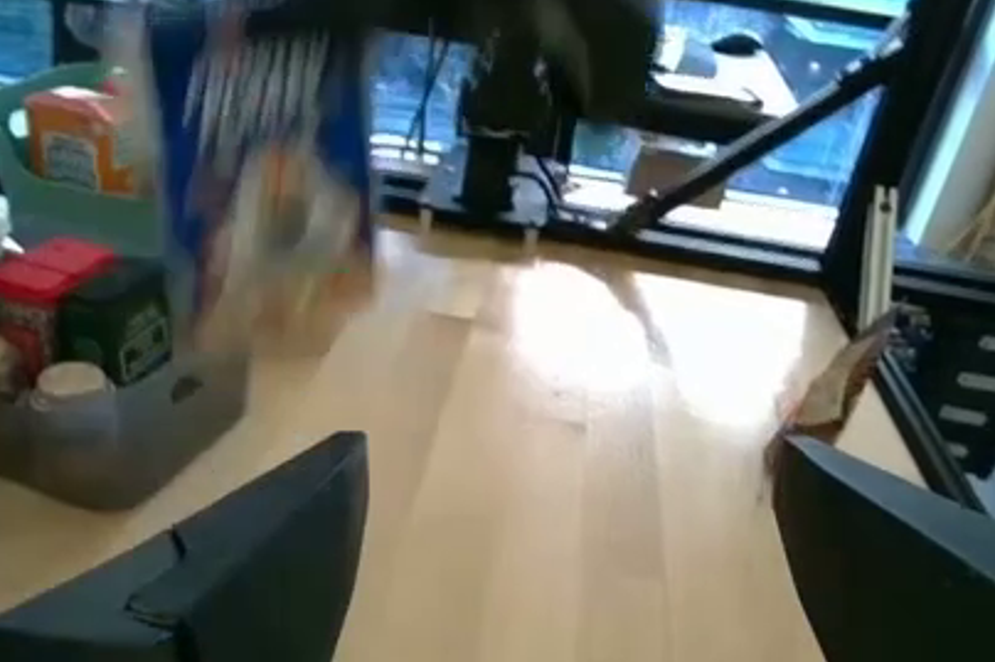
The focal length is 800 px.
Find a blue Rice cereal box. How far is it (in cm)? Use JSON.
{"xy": [259, 97], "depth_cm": 26.2}
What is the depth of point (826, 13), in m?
3.16
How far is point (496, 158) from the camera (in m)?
0.80
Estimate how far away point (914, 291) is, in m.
0.79
